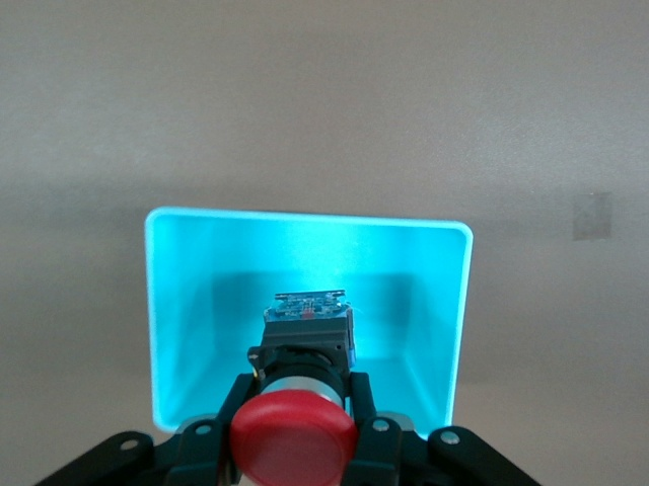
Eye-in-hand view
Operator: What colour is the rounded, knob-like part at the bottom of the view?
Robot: The rounded part is red.
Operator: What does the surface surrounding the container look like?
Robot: It is a plain, smooth, greyish-brown surface.
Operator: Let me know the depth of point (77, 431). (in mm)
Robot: 265mm
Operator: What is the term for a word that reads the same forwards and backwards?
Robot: A palindrome.
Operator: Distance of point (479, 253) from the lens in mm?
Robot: 245mm
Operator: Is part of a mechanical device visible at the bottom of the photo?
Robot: Yes, it is.
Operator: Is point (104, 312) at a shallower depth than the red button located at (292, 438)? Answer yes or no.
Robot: No
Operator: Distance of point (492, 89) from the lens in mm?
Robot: 227mm
